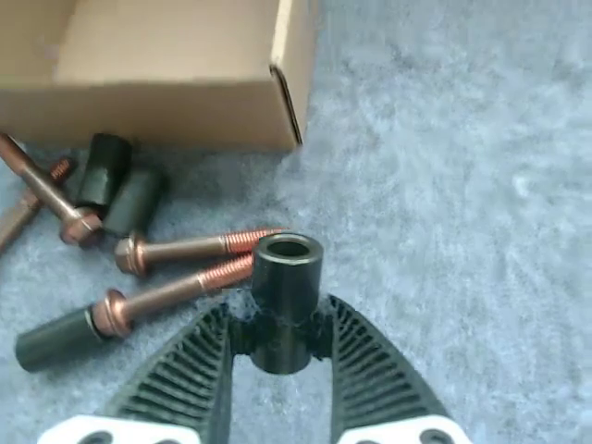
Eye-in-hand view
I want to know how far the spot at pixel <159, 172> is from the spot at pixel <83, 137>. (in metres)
Around 0.043 meters.
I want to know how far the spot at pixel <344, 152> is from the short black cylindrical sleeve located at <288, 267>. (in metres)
Around 0.106 meters.
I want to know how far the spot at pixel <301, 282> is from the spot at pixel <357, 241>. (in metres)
Around 0.080 meters.
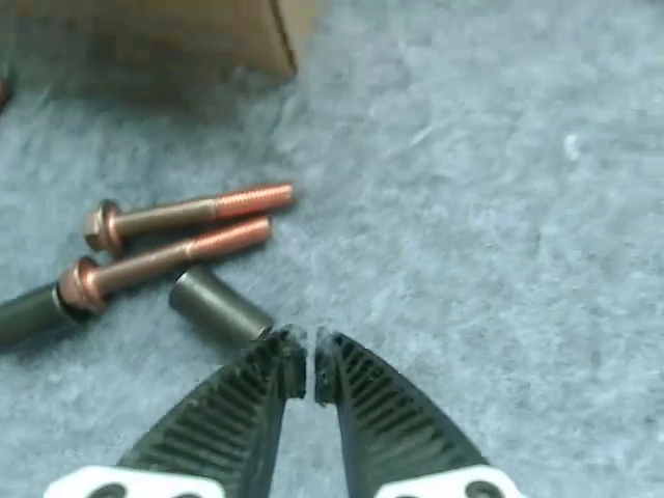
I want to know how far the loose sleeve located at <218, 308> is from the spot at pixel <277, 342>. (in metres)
Around 0.055 meters.
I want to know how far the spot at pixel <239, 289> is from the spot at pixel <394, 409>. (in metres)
Around 0.094 meters.
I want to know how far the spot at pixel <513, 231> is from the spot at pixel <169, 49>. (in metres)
Around 0.147 meters.
